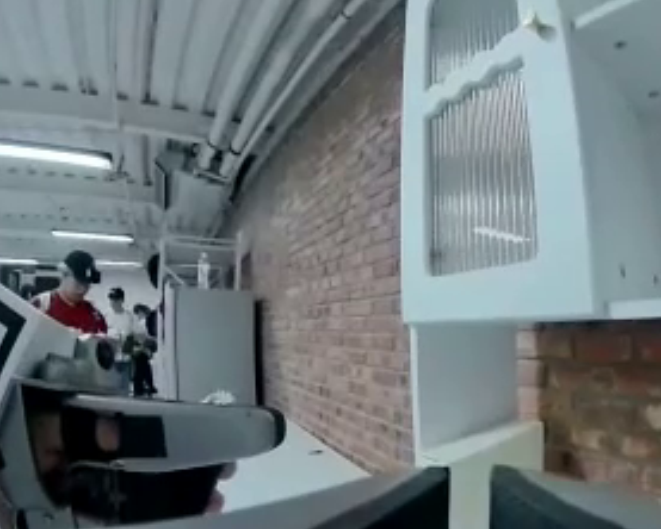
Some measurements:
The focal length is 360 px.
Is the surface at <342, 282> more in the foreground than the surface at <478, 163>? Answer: no
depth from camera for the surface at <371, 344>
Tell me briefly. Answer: 4.0 ft, roughly.
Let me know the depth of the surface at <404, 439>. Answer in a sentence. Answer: It's about 3.3 ft away.
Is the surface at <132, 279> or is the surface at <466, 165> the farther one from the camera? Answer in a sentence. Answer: I think the surface at <132, 279>.
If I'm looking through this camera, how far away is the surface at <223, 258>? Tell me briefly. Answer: Somewhere near 11.0 ft.
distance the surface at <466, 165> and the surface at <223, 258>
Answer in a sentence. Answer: The distance is about 10.3 ft.
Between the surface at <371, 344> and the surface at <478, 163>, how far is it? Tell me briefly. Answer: Just about 3.0 ft.
